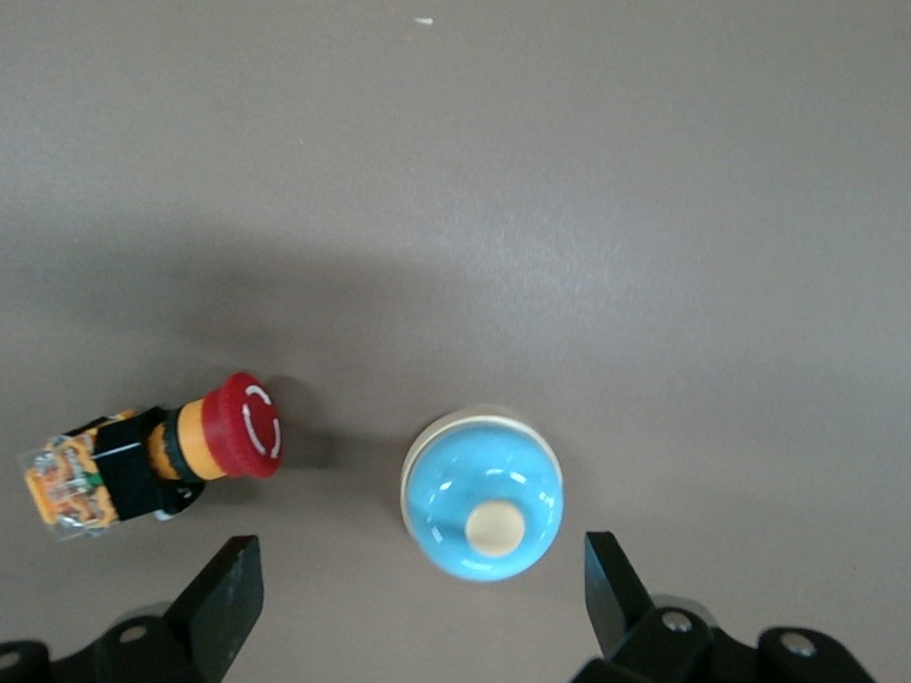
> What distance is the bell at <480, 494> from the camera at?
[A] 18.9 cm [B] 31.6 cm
A
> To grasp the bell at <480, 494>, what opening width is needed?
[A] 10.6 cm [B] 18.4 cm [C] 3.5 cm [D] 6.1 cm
D
